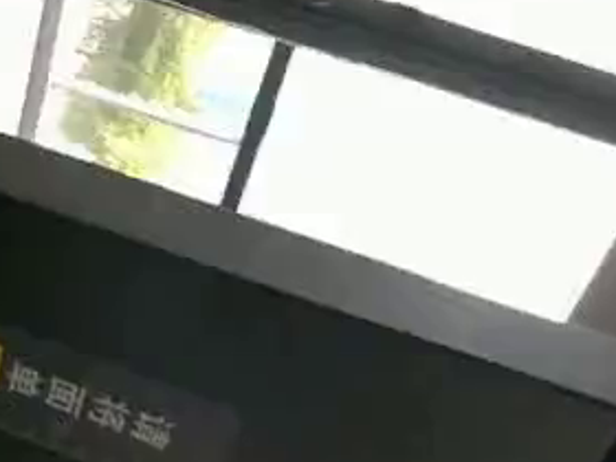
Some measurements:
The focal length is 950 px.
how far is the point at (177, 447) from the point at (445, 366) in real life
approximately 0.095 m

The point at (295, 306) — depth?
approximately 0.295 m

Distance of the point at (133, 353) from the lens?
approximately 0.310 m

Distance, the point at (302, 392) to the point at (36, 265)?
approximately 0.094 m

